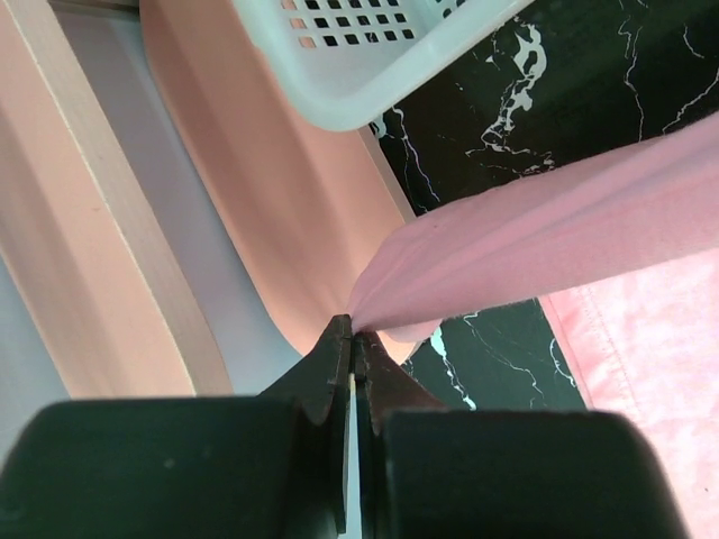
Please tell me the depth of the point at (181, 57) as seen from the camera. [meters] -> 0.367 meters
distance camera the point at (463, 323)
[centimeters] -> 30.9 centimeters
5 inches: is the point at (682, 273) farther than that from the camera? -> yes
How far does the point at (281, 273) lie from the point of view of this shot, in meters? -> 0.370 meters
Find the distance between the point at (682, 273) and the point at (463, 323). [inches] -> 5.2 inches
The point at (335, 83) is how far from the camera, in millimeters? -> 202 millimeters
